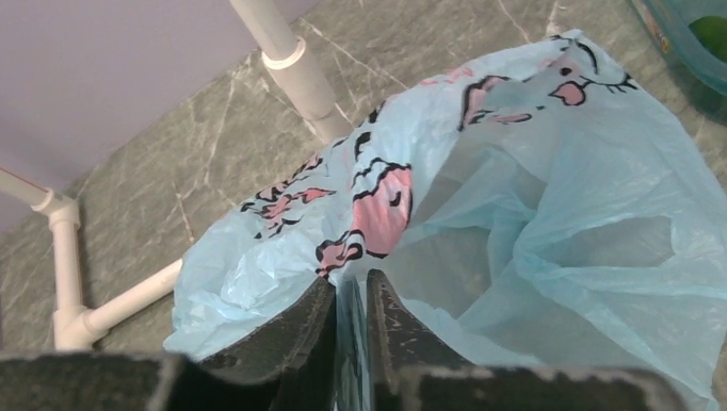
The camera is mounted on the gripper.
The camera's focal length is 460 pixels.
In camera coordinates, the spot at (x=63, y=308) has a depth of 51.1 cm.
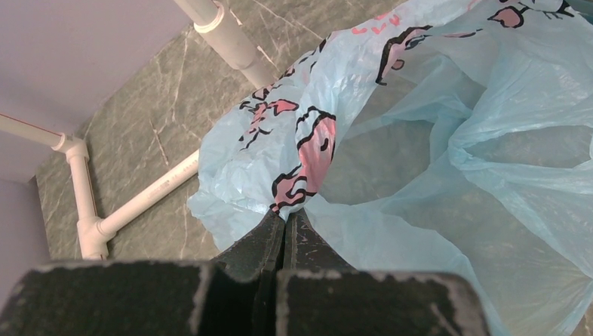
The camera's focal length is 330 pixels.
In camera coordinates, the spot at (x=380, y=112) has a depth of 34.6 cm.
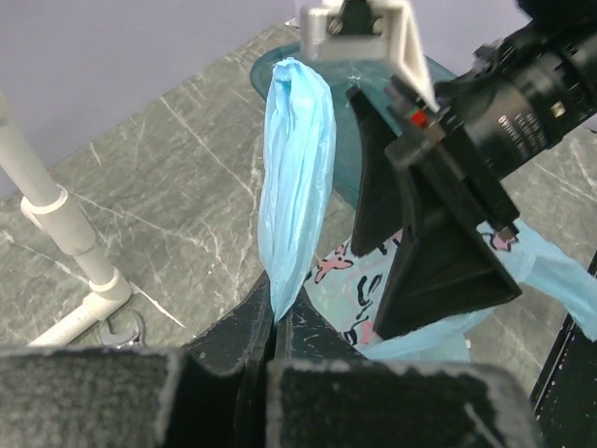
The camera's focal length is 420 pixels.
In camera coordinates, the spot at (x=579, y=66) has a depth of 18.7 cm.
